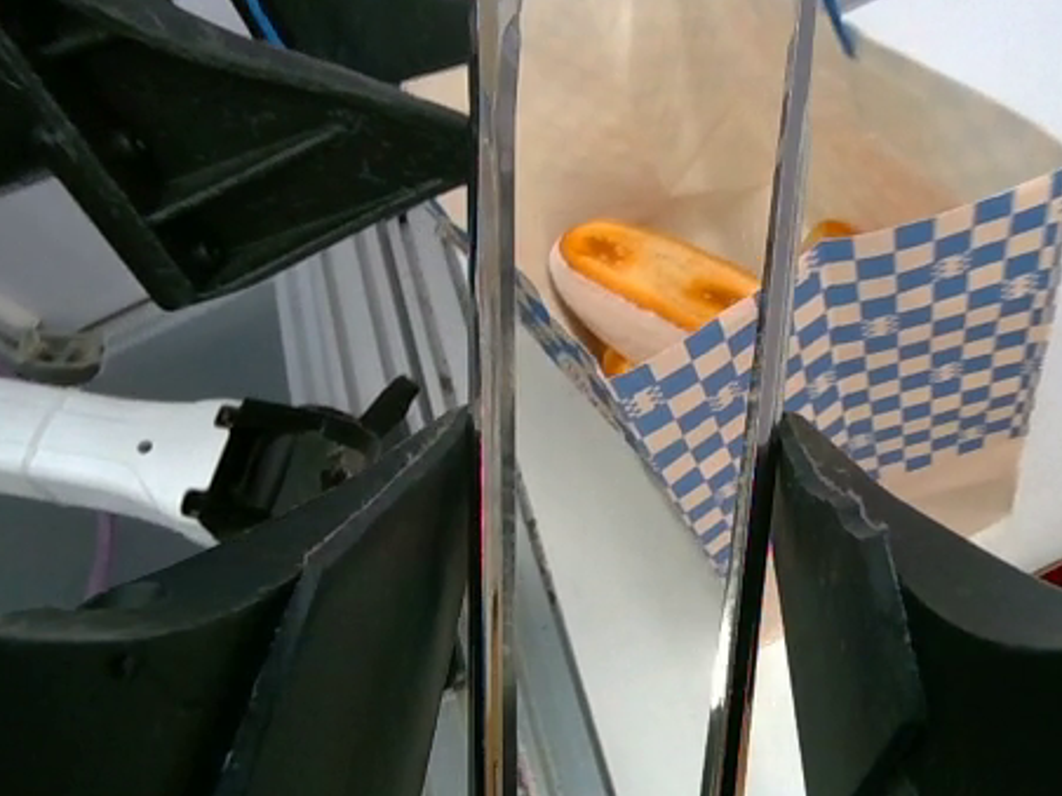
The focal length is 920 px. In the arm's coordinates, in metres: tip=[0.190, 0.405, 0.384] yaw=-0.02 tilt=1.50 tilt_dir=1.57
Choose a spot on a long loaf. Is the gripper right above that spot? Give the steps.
Long loaf: pixel (654, 280)
Where the gripper would land: (844, 787)
Error right in the picture ~ -0.061 m
Error up in the picture ~ 0.224 m
Picture right, in the arm's axes = (cos(yaw), sin(yaw)) = (cos(-0.02), sin(-0.02)) = (1.000, -0.020)
Picture up, in the arm's axes = (-sin(yaw), cos(yaw)) = (0.020, 1.000)
Move = error right * picture right + error up * picture up = -0.061 * (1.000, -0.020) + 0.224 * (0.020, 1.000) = (-0.057, 0.225) m
Target = tip + move = (0.190, 0.405) + (-0.057, 0.225) = (0.133, 0.630) m
Length of the move = sqrt((-0.057)**2 + 0.225**2) = 0.232 m
Lined up (within 0.02 m)? 0.232 >= 0.02, so no
